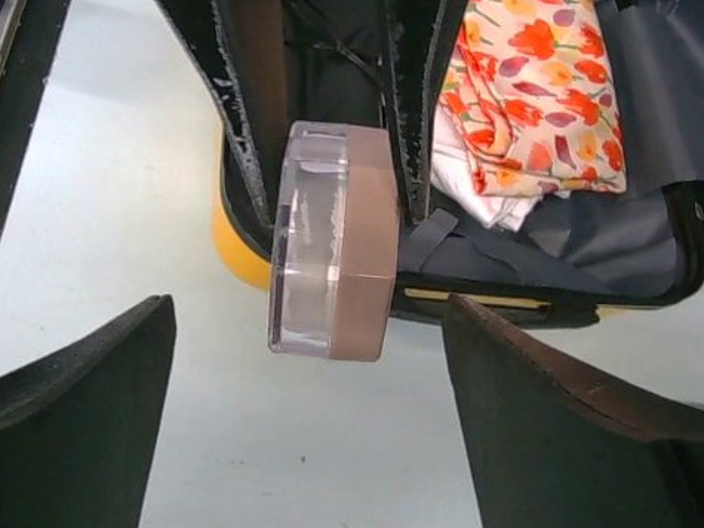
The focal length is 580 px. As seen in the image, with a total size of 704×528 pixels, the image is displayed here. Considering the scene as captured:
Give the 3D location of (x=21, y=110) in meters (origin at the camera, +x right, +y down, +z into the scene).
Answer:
(-0.271, -0.126, 0.451)

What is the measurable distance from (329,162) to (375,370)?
1.211 ft

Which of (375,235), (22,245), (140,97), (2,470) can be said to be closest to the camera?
(2,470)

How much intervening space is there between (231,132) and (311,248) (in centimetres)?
3.3

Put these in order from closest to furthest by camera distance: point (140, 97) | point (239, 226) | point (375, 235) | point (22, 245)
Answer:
point (375, 235) < point (239, 226) < point (22, 245) < point (140, 97)

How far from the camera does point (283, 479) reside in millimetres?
435

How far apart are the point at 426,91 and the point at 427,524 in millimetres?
420

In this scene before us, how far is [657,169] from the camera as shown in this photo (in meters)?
0.531

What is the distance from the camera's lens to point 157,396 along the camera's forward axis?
0.445ft

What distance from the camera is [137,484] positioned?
119mm

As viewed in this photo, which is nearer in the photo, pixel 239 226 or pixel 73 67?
pixel 239 226

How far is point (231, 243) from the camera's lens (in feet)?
1.330

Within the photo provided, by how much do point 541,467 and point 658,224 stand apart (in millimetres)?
506

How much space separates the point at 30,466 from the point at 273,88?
0.097m

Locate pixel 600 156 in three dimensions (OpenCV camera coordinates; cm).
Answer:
(21.6, -9.4, 51.3)

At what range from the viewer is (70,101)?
18.40 inches

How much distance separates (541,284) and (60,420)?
42.5 centimetres

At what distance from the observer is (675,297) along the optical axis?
472 mm

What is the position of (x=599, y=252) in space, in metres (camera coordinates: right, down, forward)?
(0.233, -0.011, 0.562)

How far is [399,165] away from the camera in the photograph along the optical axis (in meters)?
0.136

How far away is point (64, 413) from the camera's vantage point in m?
0.084

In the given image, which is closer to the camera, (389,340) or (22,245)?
(22,245)

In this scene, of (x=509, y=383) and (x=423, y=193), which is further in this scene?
(x=423, y=193)
